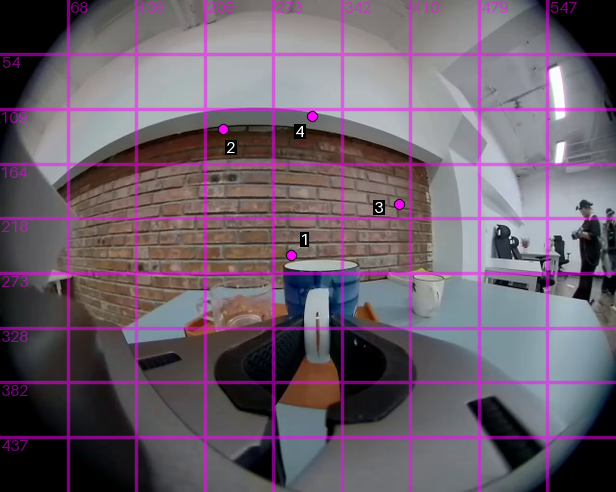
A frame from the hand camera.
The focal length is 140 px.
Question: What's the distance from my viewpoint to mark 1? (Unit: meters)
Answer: approximately 0.556 m

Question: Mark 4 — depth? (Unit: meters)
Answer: approximately 0.447 m

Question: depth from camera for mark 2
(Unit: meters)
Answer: approximately 0.473 m

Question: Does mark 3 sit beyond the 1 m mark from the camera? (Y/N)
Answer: N

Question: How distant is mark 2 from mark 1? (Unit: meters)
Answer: approximately 0.631 m

